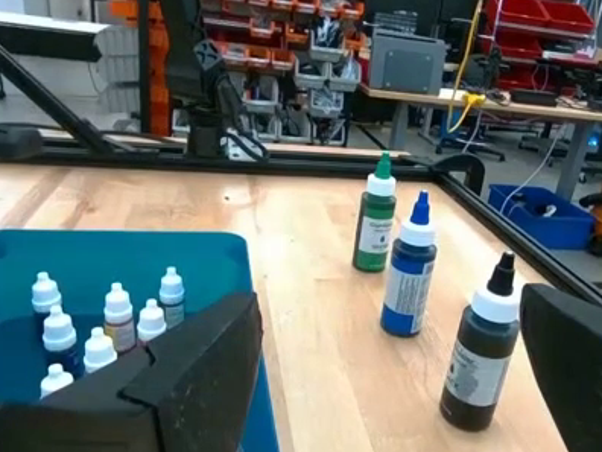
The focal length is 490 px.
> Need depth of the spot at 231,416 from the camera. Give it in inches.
About 3.4 in.
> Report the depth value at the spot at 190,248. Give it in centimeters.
Close to 39.0 cm.
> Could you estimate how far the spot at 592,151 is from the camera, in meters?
Approximately 3.334 m.
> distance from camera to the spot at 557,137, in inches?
Depth: 137.0 in.
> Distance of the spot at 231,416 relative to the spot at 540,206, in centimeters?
Roughly 289.7 cm in a straight line.
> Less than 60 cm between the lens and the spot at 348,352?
Yes
